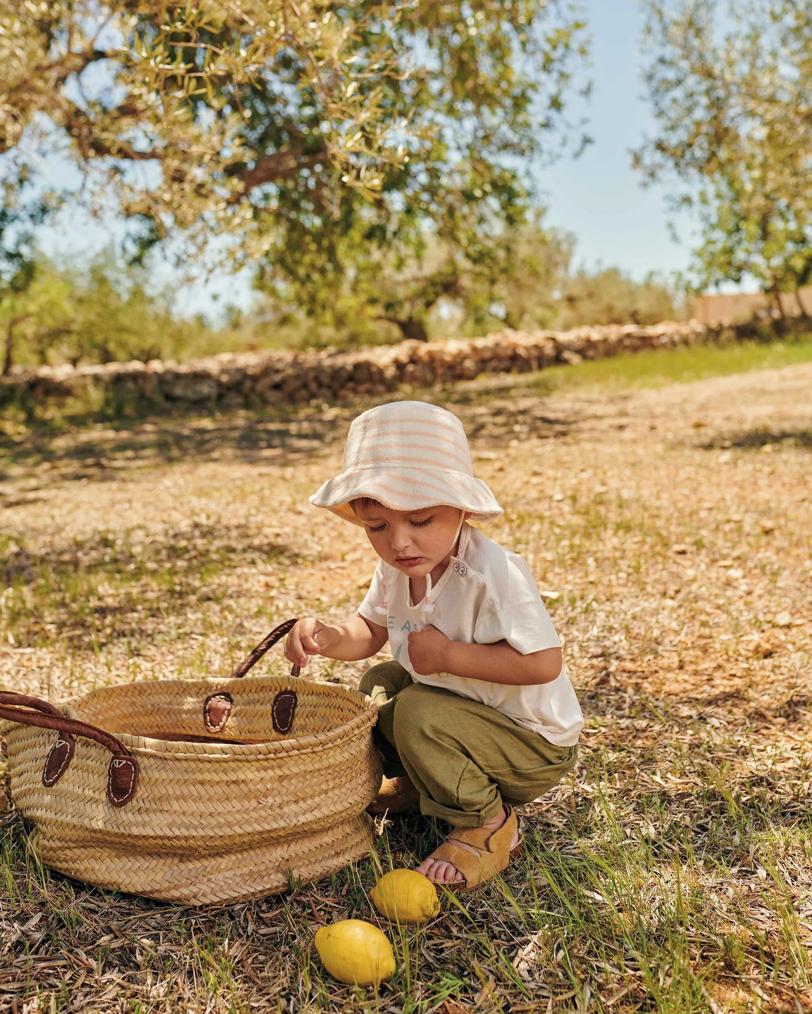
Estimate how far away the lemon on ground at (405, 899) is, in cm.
201.4
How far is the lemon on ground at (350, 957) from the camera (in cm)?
182.3
